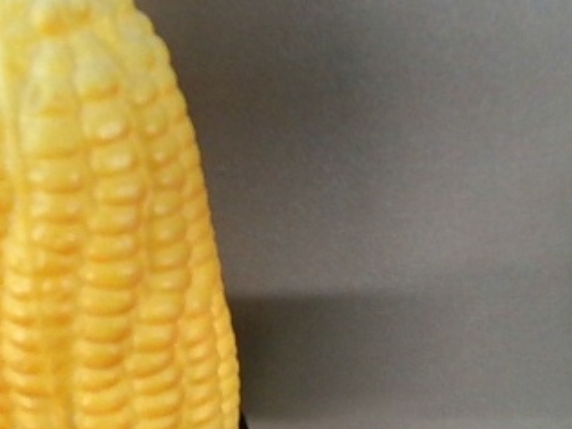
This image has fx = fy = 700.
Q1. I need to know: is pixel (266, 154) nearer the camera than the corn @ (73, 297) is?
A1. no

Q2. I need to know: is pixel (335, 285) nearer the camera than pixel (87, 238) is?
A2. no

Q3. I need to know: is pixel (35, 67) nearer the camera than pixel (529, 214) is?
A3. yes

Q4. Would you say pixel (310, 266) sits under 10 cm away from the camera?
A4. no

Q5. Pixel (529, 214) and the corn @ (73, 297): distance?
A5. 9.6 cm

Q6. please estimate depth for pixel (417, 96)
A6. 13.5 cm

